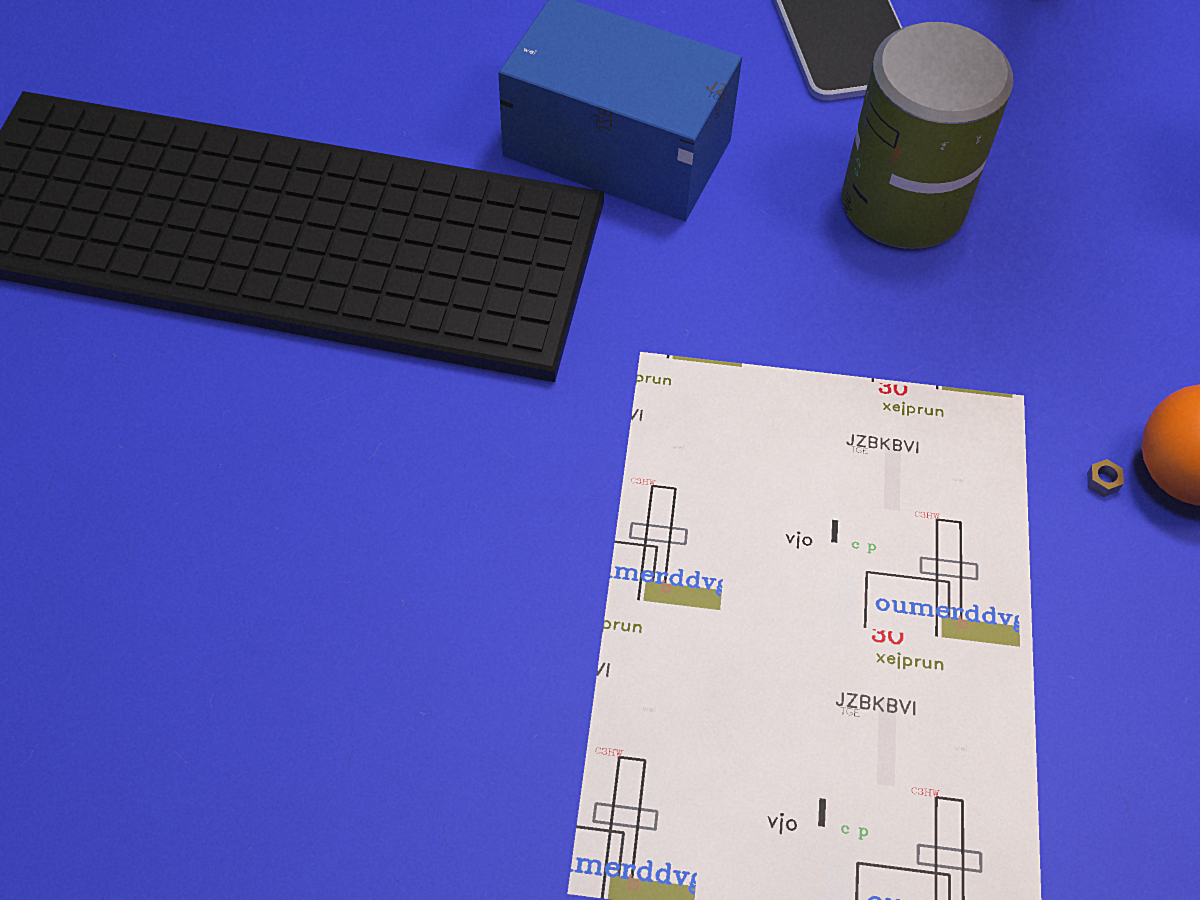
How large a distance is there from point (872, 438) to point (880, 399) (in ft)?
0.085

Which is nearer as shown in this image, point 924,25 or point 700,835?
point 700,835

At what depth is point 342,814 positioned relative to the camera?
661mm

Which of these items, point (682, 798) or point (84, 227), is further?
point (84, 227)

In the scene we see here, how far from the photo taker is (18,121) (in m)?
0.859

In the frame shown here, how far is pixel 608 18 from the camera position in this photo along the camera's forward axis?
2.745 feet

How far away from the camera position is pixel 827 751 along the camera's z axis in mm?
682

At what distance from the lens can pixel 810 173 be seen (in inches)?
34.26

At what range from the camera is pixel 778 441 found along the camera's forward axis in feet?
2.528

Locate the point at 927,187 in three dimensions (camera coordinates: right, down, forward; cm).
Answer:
(17.9, -14.3, 79.2)

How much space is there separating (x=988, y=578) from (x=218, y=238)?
0.456 meters

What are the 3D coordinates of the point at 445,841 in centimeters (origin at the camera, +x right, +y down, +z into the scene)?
(-7.0, 17.7, 65.6)

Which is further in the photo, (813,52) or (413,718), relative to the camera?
(813,52)

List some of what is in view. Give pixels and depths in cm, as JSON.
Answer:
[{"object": "can", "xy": [925, 133], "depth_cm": 75.9}]

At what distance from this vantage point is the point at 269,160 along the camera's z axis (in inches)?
33.21

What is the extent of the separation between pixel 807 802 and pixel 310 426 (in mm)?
320

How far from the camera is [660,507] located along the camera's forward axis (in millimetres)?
748

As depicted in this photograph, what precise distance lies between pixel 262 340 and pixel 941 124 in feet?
1.249
